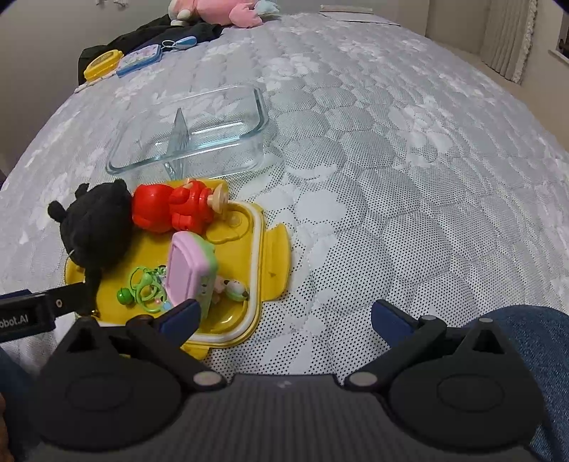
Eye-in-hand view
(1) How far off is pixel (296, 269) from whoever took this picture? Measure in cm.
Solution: 21.4 cm.
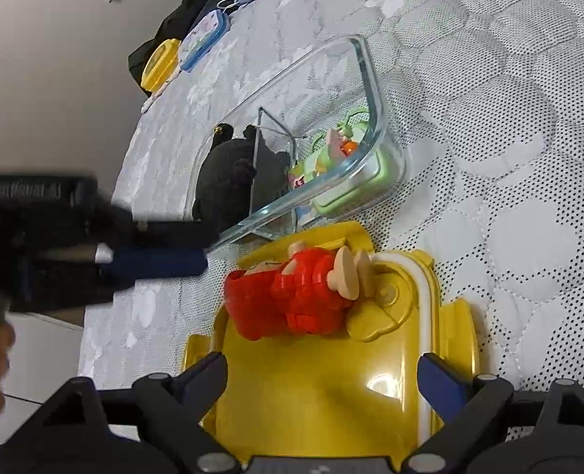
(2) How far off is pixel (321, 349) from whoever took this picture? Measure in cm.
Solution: 20.0 cm.
